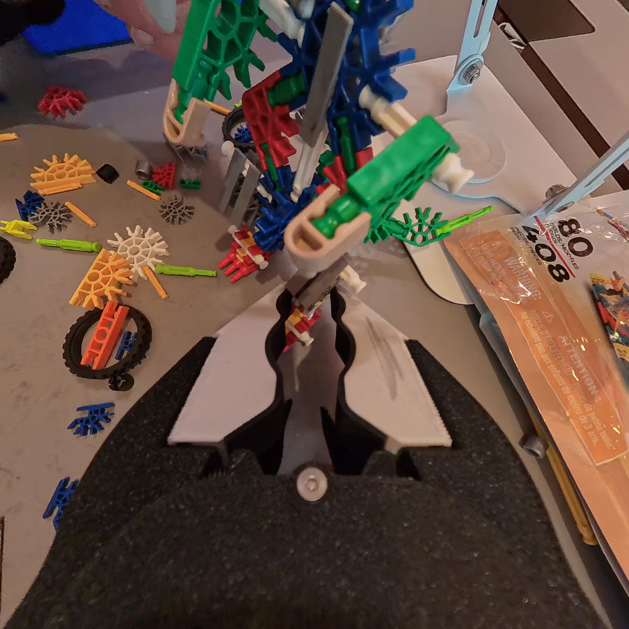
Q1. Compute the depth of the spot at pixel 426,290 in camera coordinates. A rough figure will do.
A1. Roughly 19 centimeters from the viewpoint.

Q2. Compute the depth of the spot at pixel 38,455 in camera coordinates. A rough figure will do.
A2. Roughly 14 centimeters from the viewpoint.

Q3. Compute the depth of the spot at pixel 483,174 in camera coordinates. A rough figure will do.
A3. Roughly 21 centimeters from the viewpoint.

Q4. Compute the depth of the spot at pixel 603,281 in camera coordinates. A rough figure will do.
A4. Roughly 19 centimeters from the viewpoint.

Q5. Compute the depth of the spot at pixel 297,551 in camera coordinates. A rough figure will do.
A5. Roughly 4 centimeters from the viewpoint.

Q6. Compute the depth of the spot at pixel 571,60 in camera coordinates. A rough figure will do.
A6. Roughly 27 centimeters from the viewpoint.

